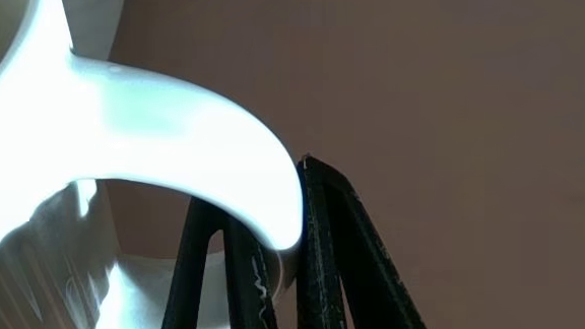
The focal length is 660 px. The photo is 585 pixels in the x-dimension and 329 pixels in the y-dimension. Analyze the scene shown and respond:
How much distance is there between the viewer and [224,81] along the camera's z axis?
1.668ft

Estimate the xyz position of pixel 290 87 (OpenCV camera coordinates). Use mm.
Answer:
(-3, -56, 493)

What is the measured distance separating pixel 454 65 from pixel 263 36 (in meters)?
0.138

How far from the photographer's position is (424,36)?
1.480 feet

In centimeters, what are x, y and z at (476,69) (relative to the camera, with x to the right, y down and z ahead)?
(11.9, -6.2, 44.6)

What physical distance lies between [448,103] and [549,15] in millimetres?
81

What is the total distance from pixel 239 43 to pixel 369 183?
14.3cm

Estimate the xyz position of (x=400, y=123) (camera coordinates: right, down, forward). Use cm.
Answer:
(7.5, -2.8, 47.4)

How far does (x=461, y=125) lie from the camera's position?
1.510ft

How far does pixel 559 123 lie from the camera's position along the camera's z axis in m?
0.439

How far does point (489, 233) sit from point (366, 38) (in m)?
0.162

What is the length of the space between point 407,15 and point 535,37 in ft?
0.265

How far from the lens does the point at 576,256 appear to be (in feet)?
1.506

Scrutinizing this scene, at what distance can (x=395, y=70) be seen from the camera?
1.522 ft

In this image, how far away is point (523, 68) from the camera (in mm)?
437

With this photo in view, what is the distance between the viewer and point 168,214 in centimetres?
59.2

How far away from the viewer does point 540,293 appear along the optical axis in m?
0.474
